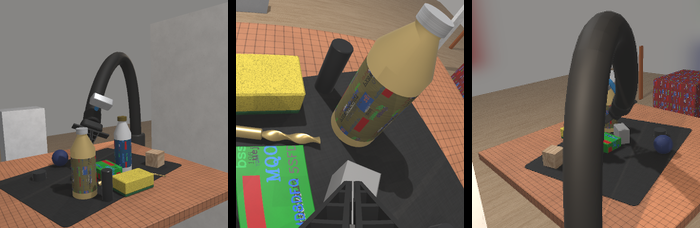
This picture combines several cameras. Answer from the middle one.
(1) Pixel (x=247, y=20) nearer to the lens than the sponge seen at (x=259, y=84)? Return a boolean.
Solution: False
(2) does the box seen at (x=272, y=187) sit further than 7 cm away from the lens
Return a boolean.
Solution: True
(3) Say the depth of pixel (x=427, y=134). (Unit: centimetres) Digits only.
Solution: 32.0
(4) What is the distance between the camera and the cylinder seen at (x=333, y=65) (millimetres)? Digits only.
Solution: 241
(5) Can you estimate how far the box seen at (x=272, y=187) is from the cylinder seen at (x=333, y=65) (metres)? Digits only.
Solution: 0.150
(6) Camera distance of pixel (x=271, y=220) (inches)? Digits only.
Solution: 5.8
